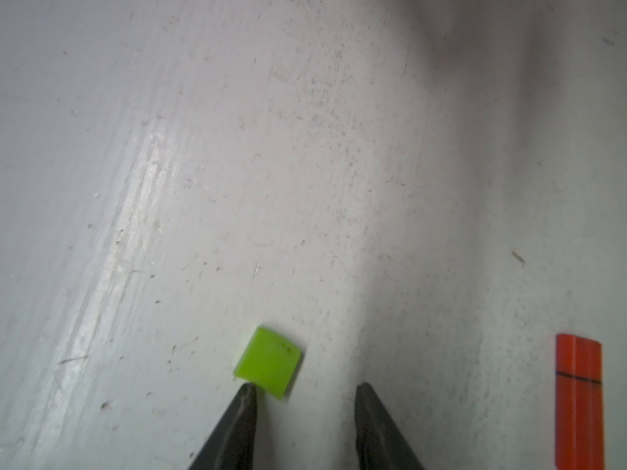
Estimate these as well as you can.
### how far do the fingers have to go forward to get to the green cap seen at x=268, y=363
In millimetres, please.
Something like 7 mm.

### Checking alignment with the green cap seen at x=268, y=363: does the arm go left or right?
From what I can see, left.

